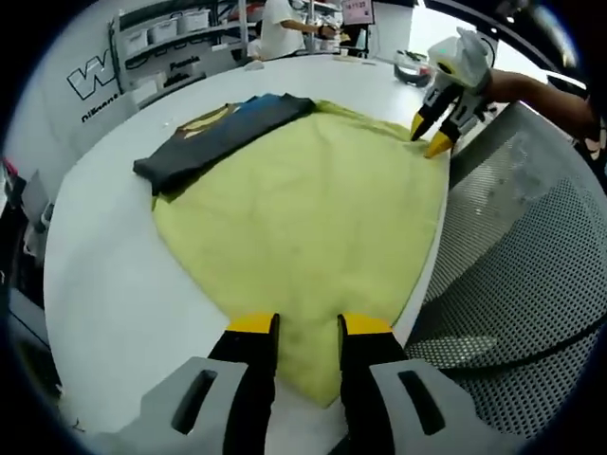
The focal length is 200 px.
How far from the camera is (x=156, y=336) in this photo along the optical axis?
10.4 cm

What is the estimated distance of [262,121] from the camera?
0.928 feet

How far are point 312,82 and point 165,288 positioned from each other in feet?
1.995

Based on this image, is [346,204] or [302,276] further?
[346,204]

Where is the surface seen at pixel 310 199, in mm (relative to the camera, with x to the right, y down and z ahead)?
(2, -26, 183)

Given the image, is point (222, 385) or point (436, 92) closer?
point (222, 385)

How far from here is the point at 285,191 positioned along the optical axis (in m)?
0.190

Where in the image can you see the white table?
(104, 284)

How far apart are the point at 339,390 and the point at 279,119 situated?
0.337 metres

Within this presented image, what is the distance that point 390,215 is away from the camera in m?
0.172

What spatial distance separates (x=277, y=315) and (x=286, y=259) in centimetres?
4.6

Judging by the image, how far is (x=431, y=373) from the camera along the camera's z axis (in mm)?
45

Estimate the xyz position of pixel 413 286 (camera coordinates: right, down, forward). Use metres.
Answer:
(0.080, 0.045, 0.133)

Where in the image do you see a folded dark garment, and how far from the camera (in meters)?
(223,137), 0.255 meters

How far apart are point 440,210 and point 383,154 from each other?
0.341 feet

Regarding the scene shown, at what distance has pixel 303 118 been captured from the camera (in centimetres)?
29.8

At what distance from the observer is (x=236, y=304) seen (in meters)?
0.126

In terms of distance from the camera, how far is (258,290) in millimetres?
133

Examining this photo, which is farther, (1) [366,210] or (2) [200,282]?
(1) [366,210]
